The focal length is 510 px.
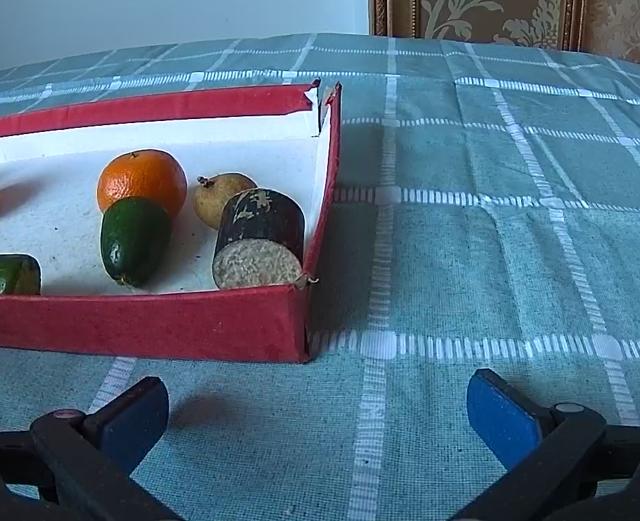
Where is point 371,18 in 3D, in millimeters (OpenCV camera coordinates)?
(82, -383, 743)

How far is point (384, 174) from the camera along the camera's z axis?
0.285m

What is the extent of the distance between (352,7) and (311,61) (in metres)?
0.412

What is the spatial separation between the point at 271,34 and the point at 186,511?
0.834 metres

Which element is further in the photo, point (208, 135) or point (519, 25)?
point (519, 25)

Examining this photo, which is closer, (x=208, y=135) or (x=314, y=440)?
(x=314, y=440)

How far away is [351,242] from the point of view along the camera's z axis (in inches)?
9.16

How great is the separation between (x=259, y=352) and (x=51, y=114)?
25.9 centimetres

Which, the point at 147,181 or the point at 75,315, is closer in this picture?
the point at 75,315

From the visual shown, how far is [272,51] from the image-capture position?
52.2cm

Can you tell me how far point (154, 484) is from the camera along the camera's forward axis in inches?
5.39

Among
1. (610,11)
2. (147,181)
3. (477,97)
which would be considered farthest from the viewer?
(610,11)

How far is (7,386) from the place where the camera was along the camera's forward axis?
166 mm

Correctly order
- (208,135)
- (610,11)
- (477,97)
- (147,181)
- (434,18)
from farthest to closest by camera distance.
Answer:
1. (610,11)
2. (434,18)
3. (477,97)
4. (208,135)
5. (147,181)

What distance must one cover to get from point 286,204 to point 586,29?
0.929 metres

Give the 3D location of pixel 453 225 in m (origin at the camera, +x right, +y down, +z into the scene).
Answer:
(0.064, -0.017, 0.240)

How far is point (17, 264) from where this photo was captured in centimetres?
17.7

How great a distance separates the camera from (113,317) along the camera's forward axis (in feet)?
0.530

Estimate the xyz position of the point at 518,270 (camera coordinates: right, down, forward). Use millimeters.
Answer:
(86, 4, 211)

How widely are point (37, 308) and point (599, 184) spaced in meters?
0.297

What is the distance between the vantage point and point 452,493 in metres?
0.132

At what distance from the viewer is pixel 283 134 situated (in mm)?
316

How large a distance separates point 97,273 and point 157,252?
0.036m
